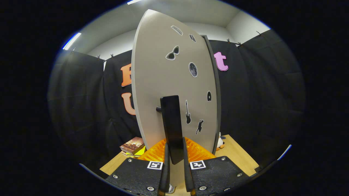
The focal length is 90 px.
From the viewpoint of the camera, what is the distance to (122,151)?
0.58m

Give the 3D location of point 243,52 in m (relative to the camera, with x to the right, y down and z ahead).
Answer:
(0.753, -0.630, 0.645)

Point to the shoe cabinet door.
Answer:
[166, 79]

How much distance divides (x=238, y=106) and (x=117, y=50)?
175.8 centimetres

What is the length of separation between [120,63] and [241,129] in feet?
5.33

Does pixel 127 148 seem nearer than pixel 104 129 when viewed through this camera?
Yes

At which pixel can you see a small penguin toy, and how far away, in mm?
(220,141), 609 mm

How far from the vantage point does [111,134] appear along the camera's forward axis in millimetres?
823

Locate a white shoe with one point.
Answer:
[171, 188]

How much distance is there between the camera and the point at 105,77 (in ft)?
2.69

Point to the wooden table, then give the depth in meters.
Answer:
(239, 155), 0.410 meters

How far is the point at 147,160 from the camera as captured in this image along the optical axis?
75 millimetres

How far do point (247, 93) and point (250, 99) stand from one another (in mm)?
90

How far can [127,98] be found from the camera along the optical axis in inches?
33.07

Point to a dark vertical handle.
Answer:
[172,122]

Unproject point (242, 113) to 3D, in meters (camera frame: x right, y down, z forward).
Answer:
(0.684, 0.148, 0.739)

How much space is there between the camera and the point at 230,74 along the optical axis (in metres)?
0.72

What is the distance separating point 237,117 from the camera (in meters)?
0.75

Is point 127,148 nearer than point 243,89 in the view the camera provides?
Yes

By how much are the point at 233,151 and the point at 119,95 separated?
1.27 metres

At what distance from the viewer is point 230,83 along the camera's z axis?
2.382 feet

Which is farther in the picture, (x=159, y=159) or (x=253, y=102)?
(x=253, y=102)
